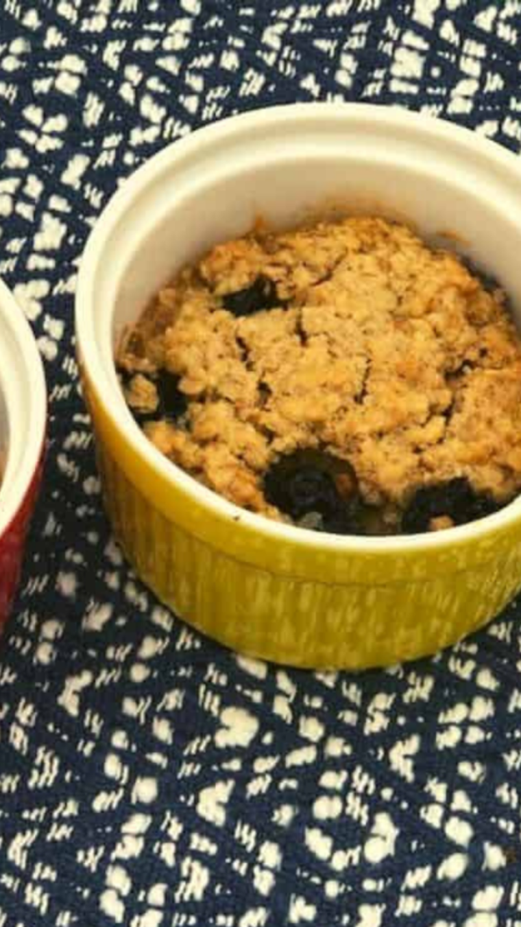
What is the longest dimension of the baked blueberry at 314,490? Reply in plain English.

1.9 cm end to end.

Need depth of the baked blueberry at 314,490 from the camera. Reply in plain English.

43.9 cm from the camera.

